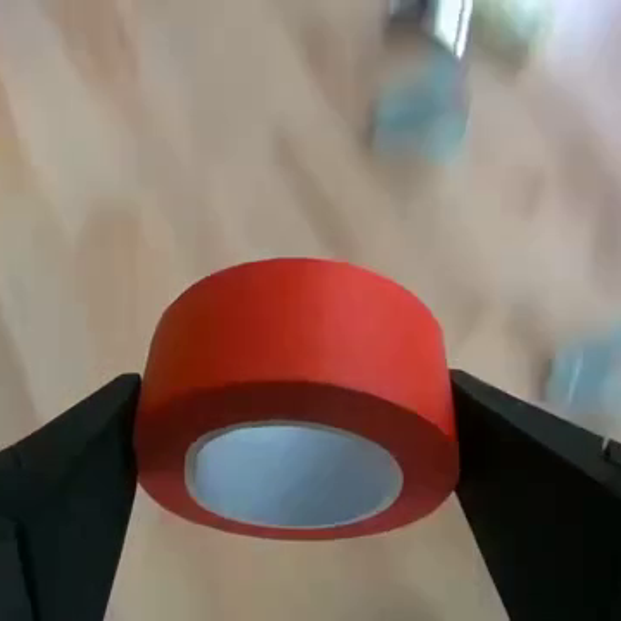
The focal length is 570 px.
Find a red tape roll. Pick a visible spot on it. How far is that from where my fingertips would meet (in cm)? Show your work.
Where the fingertips would meet: pixel (303, 404), depth ≈ 10.9 cm
Red tape roll: pixel (283, 326), depth ≈ 8.2 cm
Ahead = object depth - fingertip depth = 8.2 - 10.9 = -2.7 cm
Right of the fingertips ≈ -0.6 cm
Down from the fingertips ≈ -1.6 cm
Straight-line distance = √(ahead² + right² + down²) = √((-2.7)² + (-0.6)² + (-1.6)²) = 3.2 cm
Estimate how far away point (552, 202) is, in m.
0.330
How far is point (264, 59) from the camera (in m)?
0.355
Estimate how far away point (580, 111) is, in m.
0.348
